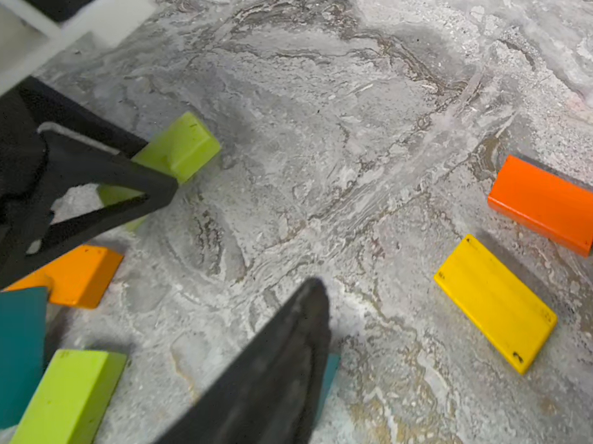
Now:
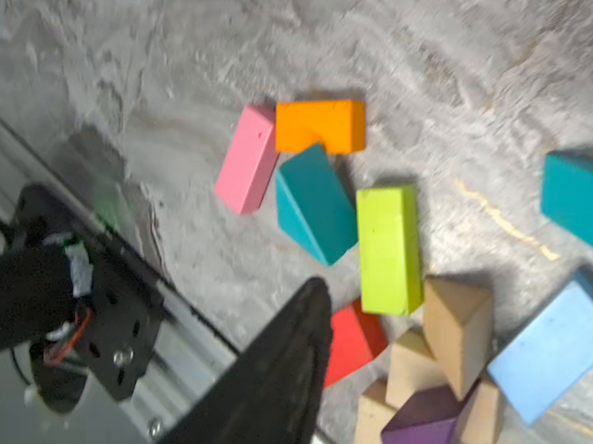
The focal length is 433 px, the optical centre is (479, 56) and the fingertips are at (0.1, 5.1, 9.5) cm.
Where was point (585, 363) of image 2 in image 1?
out of view
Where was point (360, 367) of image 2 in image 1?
out of view
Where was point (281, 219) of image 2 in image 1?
out of view
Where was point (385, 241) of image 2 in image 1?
[54, 420]
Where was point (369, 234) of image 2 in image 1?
[41, 407]
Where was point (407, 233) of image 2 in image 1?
[85, 413]
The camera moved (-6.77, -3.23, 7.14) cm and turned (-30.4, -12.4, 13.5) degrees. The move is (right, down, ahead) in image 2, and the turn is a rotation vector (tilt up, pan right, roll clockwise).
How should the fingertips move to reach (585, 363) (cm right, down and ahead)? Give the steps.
Same point in image 1: out of view, so can't triangulate
Estimated depth: about 18.9 cm
Right of the camera: about 4.7 cm
Down from the camera: about 12.6 cm
Offset = (right, down, depth) - fingertips = (4.7, 12.6, 18.9) - (0.1, 5.1, 9.5) = (4.6, 7.5, 9.4) cm
Between the fingers? no
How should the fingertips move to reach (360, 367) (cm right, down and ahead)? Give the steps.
Same point in image 1: out of view, so can't triangulate
Estimated depth: about 23.0 cm
Right of the camera: about -6.3 cm
Down from the camera: about 15.5 cm
Offset = (right, down, depth) - fingertips = (-6.3, 15.5, 23.0) - (0.1, 5.1, 9.5) = (-6.4, 10.4, 13.5) cm
Between the fingers? no
